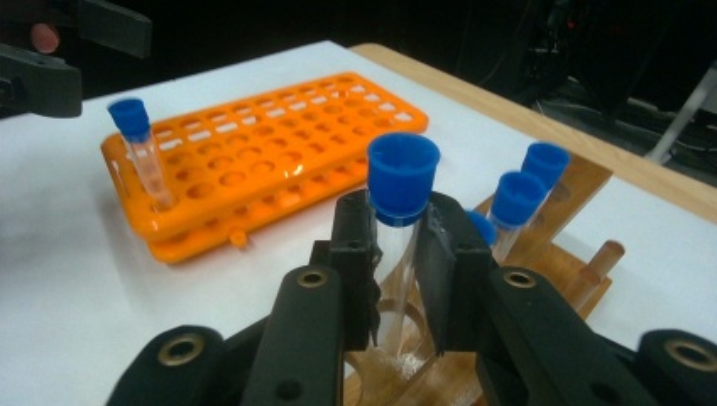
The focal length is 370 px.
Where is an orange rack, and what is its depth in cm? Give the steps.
Pixel: (262, 154)
Edges: (122, 205), (427, 122)
Span in pixels = √((427 − 122)² + (205 − 122)²) = 316 px
Real span ≈ 23.7 cm
Depth = focal length × real span / span in pixels = 370 × 23.7 / 316 = 27.8 cm
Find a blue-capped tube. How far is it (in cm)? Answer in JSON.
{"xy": [127, 112], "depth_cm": 17.9}
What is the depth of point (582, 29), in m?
1.753
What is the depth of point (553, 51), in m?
1.675
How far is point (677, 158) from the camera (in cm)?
150.0
